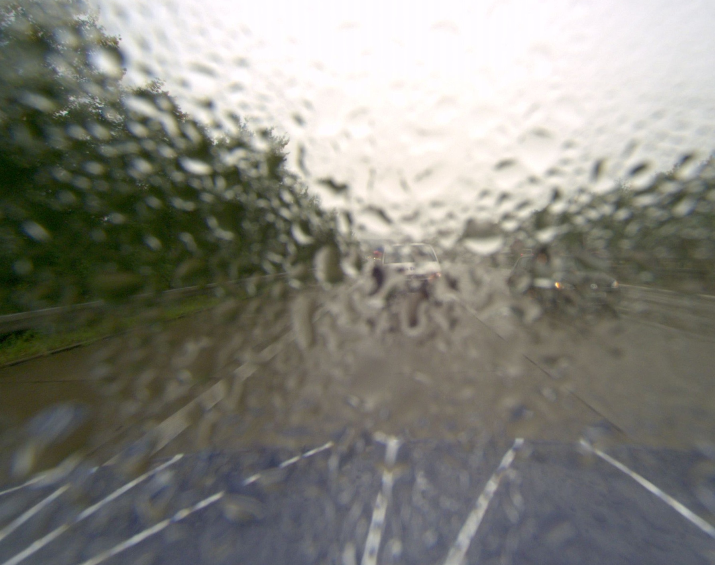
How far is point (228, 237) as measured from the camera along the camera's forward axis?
22973 mm

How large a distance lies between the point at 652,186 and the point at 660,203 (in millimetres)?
3191

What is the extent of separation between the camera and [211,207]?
19.6 meters

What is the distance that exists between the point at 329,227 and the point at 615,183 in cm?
5349

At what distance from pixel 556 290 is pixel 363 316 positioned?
5.56 m

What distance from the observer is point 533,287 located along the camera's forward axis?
1015 cm

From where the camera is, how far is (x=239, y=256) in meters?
23.6

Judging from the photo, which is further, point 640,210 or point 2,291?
point 640,210

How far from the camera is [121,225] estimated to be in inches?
648

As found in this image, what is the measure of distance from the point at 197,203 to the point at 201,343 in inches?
522

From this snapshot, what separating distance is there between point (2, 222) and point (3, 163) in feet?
5.09

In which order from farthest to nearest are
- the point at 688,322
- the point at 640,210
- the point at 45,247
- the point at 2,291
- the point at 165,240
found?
the point at 640,210 > the point at 165,240 > the point at 45,247 > the point at 2,291 > the point at 688,322

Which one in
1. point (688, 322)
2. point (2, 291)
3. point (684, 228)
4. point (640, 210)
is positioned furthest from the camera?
point (640, 210)

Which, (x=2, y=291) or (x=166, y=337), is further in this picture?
(x=2, y=291)

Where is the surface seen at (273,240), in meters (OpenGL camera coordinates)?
(-7.23, 3.76, -33.08)

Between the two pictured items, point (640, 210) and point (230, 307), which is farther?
point (640, 210)

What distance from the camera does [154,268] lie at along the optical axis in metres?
15.7

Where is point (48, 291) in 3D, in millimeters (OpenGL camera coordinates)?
(-8857, -194, -11695)

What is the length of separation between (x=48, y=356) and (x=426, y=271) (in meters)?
9.06

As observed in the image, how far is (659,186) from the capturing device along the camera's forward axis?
47768 millimetres

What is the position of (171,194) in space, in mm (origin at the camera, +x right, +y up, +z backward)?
(-7529, 3679, -15723)

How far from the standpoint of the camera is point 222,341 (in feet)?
25.8

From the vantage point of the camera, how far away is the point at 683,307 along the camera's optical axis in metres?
9.13
